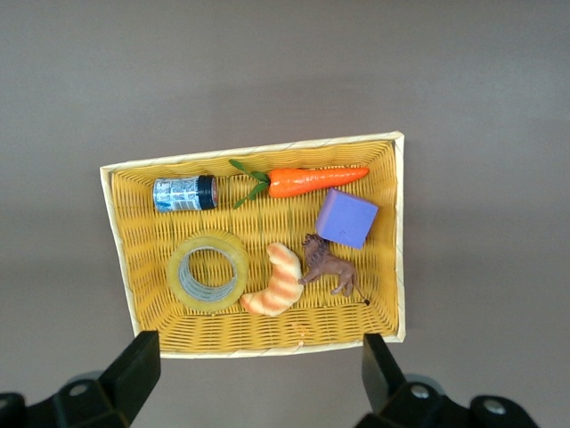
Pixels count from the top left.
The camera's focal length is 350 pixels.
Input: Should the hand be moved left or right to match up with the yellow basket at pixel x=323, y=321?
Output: Right
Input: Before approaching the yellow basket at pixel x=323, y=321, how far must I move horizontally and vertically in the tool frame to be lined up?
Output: Right by 69 mm, down by 141 mm
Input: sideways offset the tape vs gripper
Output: Left by 114 mm
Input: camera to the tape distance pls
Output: 498 mm
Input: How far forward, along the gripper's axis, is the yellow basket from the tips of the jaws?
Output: 343 mm
